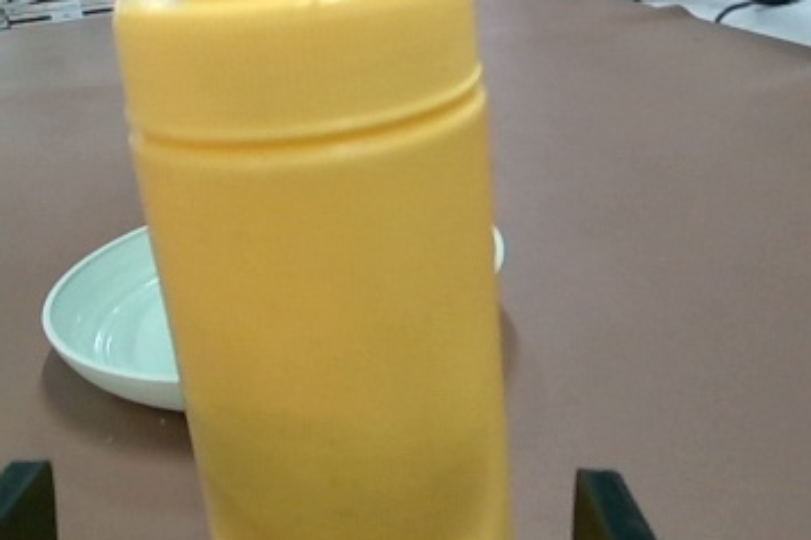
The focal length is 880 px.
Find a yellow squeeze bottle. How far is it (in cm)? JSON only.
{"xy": [308, 105], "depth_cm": 12.6}
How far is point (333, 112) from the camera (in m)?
0.13
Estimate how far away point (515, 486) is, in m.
0.27
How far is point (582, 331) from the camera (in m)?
0.35
